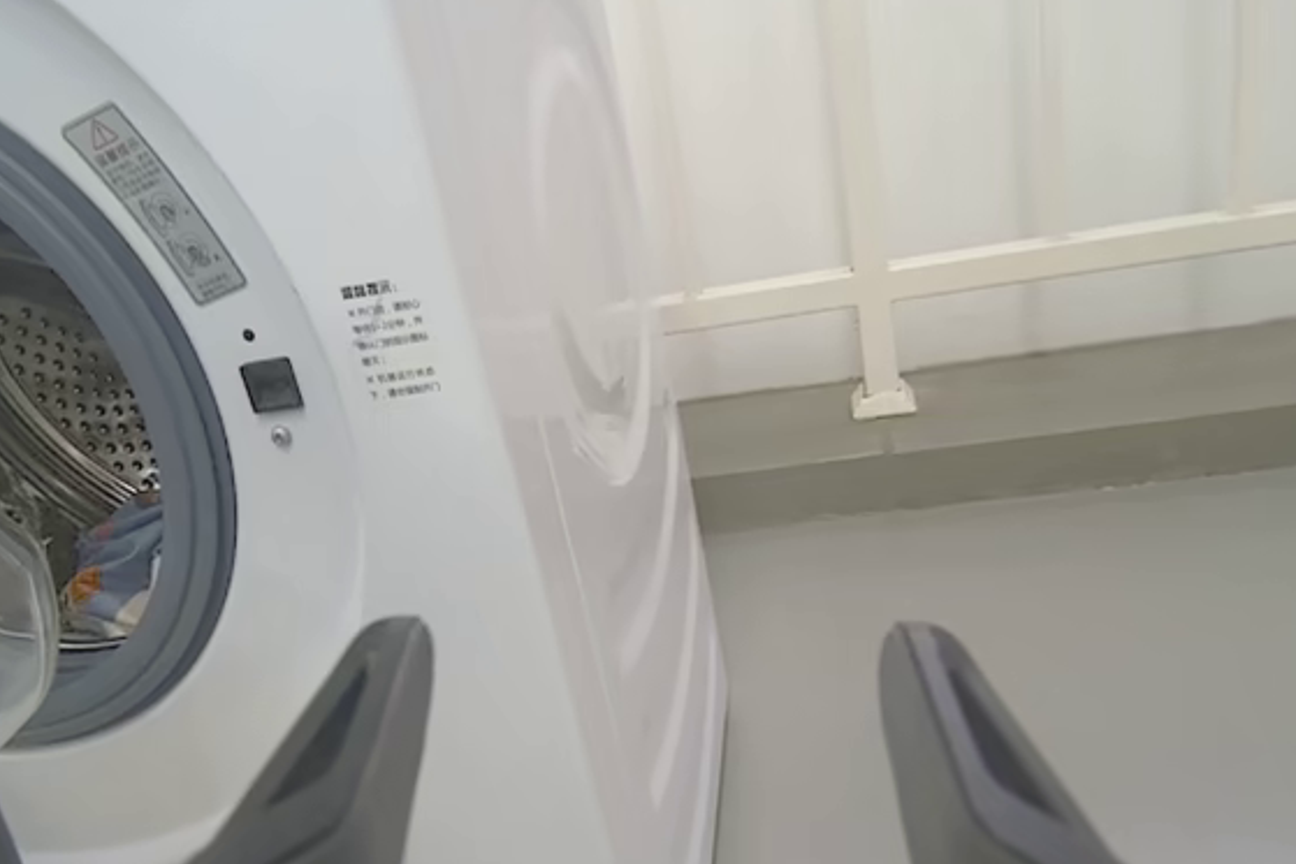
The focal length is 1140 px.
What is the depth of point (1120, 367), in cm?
124.4
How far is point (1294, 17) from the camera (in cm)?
108.4
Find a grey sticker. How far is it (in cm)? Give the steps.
Location: (151, 207)
Endpoints: (86, 114), (228, 295)
Span in the image = √((228 − 86)² + (295 − 114)²) = 230 px
True span ≈ 8.3 cm
Distance = focal length × true span / span in the image = 1140 × 8.3 / 230 = 41.1 cm
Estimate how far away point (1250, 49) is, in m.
1.086
